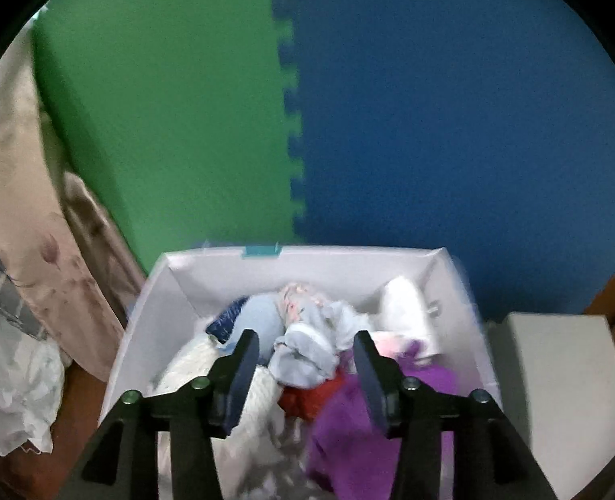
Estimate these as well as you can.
Question: I'd like to know the distance between the spot at pixel column 495, row 327 and the white shoe box @ column 458, row 281. Give it in m. Use a full sentence.
Answer: The Euclidean distance from the spot at pixel column 495, row 327 to the white shoe box @ column 458, row 281 measures 0.305m.

Question: What's the 3D distance the spot at pixel column 301, row 365 to the navy patterned scrap @ column 225, row 325? Give it in m. Use a full sentence.
Answer: The direct distance between the spot at pixel column 301, row 365 and the navy patterned scrap @ column 225, row 325 works out to 0.104m.

Question: Tell me how far into the scene the navy patterned scrap @ column 225, row 325 sits, measured from the camera. Give it in m. Use a full sentence.
Answer: Judging by eye, the navy patterned scrap @ column 225, row 325 is 0.241m from the camera.

Question: Estimate, in the real 3D scene, the distance from the spot at pixel column 165, row 173 to the spot at pixel column 188, row 328. Give it in m. Use a full sentence.
Answer: Between the spot at pixel column 165, row 173 and the spot at pixel column 188, row 328, the distance is 0.328m.

Question: Who's farther from the camera here, the white shoe box @ column 458, row 281 or the spot at pixel column 167, row 180? Use a full sentence.
Answer: Of the two, the white shoe box @ column 458, row 281 and the spot at pixel column 167, row 180, the farther is the spot at pixel column 167, row 180.

Question: Could you work out the distance between the spot at pixel column 460, row 267 and the spot at pixel column 167, row 180? Give it in m. Use a full sentence.
Answer: Taking depth into account, the spot at pixel column 460, row 267 and the spot at pixel column 167, row 180 are 0.615m apart.

